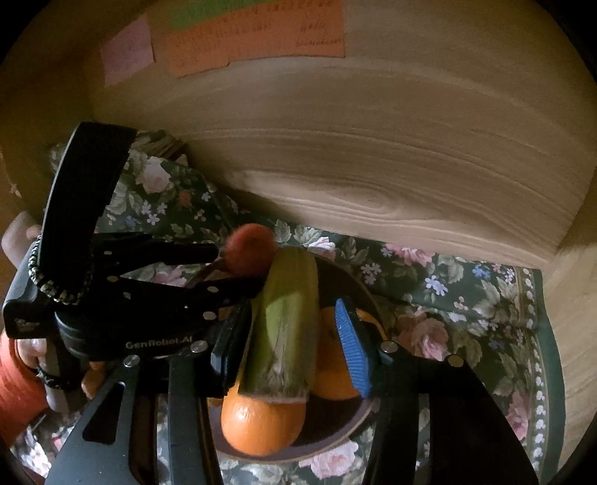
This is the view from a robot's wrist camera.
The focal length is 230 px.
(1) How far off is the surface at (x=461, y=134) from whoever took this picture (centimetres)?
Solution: 14.7 centimetres
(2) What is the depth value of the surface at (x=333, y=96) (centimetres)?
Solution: 17.6 centimetres
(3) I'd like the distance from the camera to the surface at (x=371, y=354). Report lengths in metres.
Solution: 0.074 metres
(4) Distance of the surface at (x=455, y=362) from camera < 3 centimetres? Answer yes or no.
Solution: no
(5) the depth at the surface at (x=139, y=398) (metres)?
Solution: 0.050 metres
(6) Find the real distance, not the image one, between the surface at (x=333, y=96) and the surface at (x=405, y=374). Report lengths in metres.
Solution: 0.213 metres
